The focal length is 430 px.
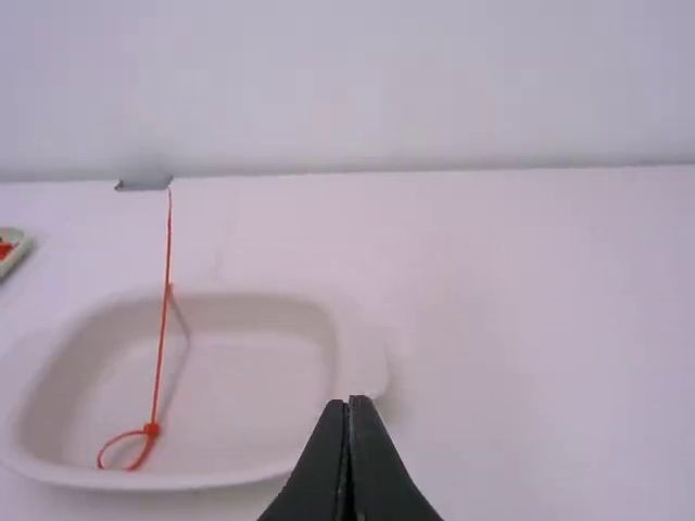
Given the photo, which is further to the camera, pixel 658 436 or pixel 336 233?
pixel 336 233

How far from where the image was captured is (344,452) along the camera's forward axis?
0.069 metres

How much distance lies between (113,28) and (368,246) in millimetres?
366

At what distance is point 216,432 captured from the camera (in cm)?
26.2

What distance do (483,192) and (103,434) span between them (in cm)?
43.6

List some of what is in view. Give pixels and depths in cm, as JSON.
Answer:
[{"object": "white dish", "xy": [326, 348], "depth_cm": 29.3}]

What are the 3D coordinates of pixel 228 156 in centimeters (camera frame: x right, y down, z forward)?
(-15.5, -14.0, 54.6)

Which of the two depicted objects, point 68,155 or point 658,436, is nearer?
point 658,436

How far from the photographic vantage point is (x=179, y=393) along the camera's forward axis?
28.5 cm

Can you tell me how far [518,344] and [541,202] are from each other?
0.228 meters

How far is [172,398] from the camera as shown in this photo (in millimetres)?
282

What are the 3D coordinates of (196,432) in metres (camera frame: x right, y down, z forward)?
(-0.095, 0.104, 0.263)

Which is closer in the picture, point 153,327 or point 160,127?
point 153,327

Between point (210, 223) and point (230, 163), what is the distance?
12.9 cm

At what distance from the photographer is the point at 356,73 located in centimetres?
49.0

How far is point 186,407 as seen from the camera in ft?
0.907

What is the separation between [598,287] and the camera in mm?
366

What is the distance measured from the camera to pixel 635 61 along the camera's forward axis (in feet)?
1.601
